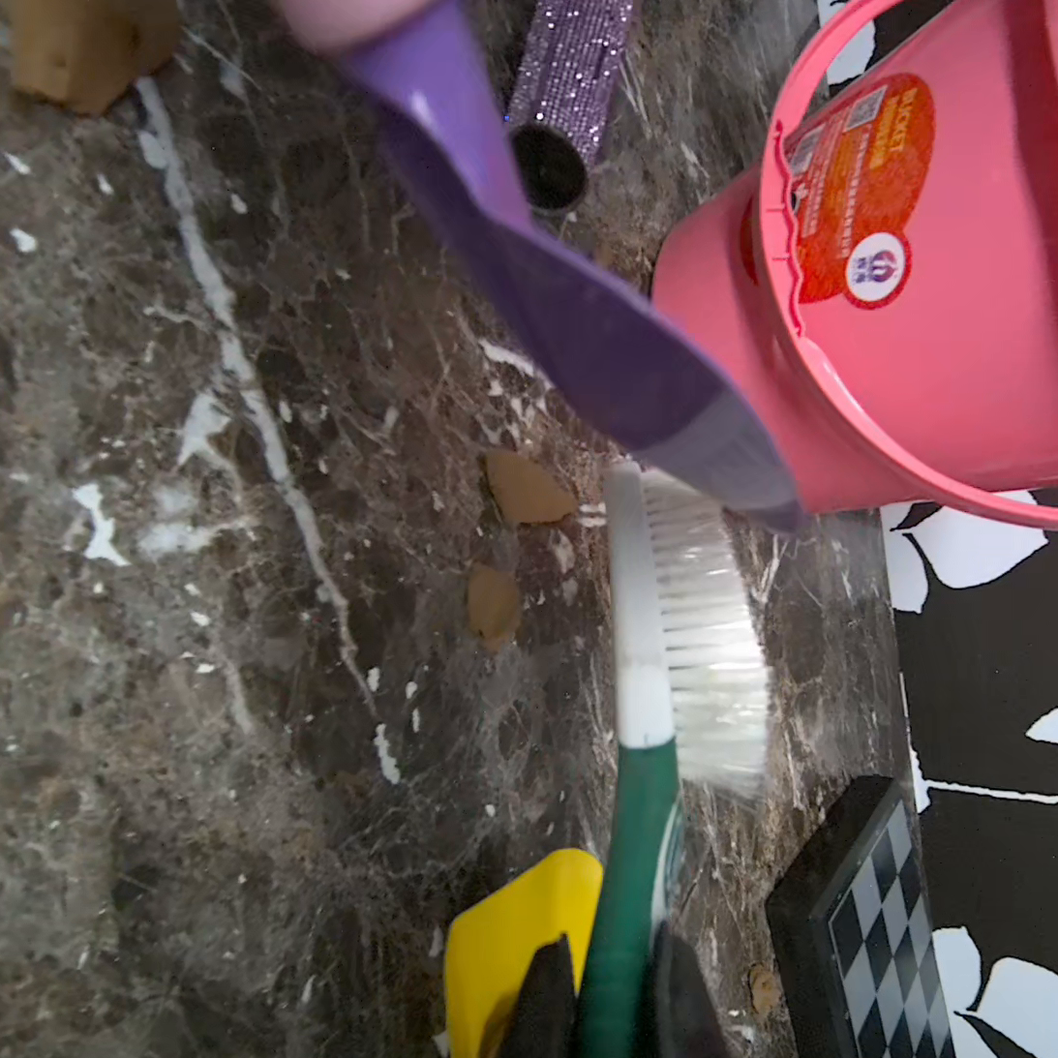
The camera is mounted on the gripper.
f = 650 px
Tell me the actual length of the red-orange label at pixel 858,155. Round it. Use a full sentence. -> Lengthwise, the red-orange label at pixel 858,155 comes in at around 7 cm.
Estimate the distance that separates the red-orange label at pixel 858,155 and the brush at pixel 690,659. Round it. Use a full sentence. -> The vector from the red-orange label at pixel 858,155 to the brush at pixel 690,659 has a length of 22 cm.
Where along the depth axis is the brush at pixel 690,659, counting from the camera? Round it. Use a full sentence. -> The brush at pixel 690,659 has a depth from the camera of 12 cm.
